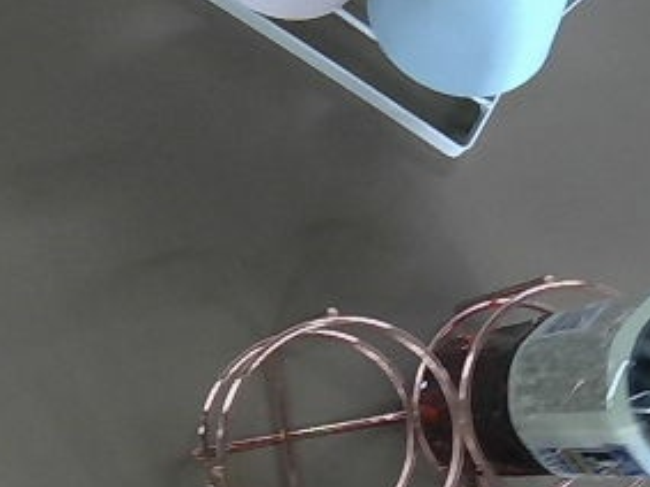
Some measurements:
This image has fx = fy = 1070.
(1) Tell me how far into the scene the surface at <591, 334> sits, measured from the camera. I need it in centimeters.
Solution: 34.5
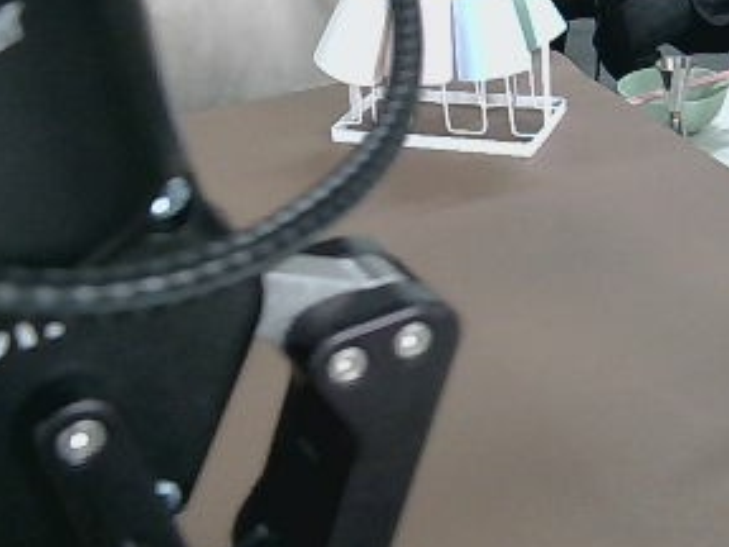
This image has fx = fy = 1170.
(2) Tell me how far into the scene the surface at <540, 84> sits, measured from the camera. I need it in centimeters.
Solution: 129.1
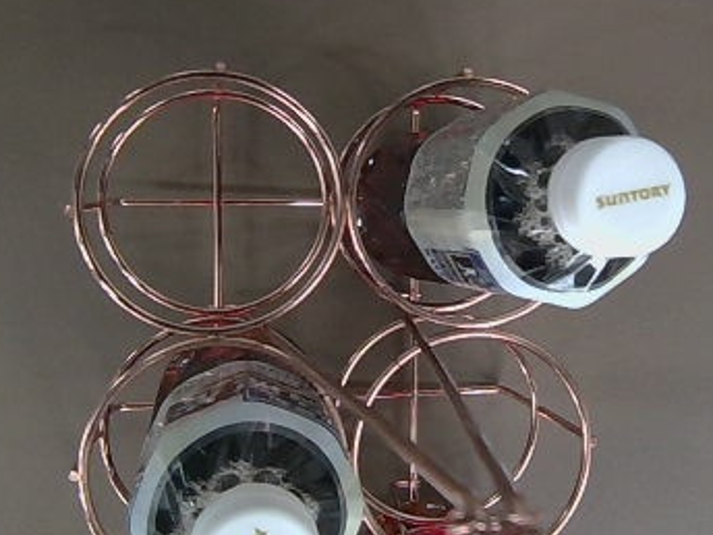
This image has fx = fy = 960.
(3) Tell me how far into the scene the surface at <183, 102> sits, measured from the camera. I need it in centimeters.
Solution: 44.2
